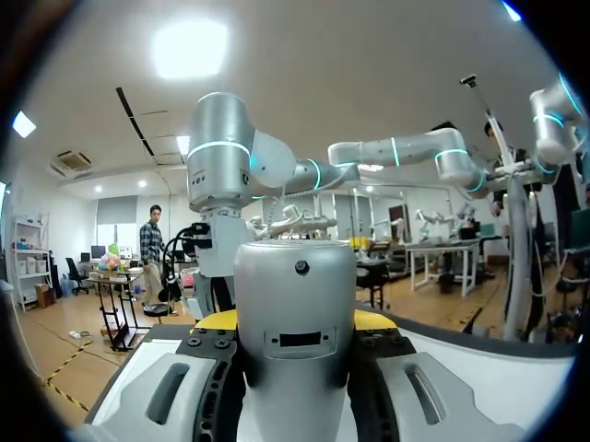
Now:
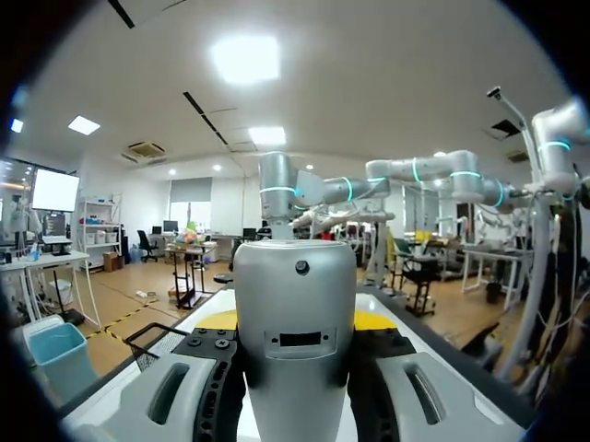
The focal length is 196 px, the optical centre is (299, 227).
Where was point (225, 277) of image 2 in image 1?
[156, 309]
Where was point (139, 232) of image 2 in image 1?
[68, 260]
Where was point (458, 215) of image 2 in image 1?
[392, 219]
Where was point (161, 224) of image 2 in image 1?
[89, 250]
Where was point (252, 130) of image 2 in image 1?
[180, 138]
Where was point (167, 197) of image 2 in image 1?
[93, 218]
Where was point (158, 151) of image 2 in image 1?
[84, 163]
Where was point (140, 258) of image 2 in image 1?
[71, 290]
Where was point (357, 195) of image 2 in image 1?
[324, 183]
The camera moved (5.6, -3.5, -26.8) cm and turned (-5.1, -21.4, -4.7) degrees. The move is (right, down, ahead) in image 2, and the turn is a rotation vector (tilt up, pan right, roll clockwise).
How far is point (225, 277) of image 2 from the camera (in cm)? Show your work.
In image 1: (156, 309)
Lens distortion: too large to triangulate
Estimated depth ≈ 207.7 cm
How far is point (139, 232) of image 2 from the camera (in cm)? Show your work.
In image 1: (68, 260)
Lens distortion: too large to triangulate
Estimated depth ≈ 377.6 cm
